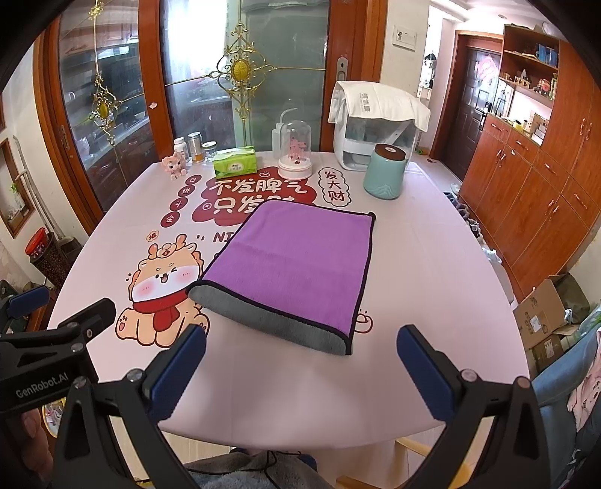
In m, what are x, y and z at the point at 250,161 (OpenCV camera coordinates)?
(-0.153, -0.295, 0.641)

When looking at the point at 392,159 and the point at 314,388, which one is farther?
the point at 392,159

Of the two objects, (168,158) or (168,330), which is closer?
(168,330)

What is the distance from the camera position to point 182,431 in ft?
0.758

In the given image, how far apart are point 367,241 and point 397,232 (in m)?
0.097

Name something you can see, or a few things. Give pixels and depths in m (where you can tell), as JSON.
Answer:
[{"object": "towel", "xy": [296, 263], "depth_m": 0.442}, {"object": "small pink figurine", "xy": [173, 165], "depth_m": 0.641}, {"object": "teal jar", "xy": [384, 173], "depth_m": 0.551}, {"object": "glass dome", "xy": [296, 150]}, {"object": "white appliance", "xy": [375, 131], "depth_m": 0.614}, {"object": "green tissue pack", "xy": [236, 161], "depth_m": 0.631}]

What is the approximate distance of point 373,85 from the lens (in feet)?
1.709

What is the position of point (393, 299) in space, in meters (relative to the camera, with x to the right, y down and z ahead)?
(0.171, 0.076, 0.397)

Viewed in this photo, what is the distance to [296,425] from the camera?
256 millimetres

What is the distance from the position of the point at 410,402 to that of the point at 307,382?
16.6 cm

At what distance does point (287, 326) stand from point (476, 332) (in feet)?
1.230

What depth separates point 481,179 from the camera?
1.570m

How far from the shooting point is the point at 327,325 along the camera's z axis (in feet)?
1.116

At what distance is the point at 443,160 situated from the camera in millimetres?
2717

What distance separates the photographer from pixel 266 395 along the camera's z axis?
284mm

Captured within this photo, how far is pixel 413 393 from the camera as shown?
282mm

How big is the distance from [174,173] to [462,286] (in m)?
0.903

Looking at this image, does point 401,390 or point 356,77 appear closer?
point 401,390
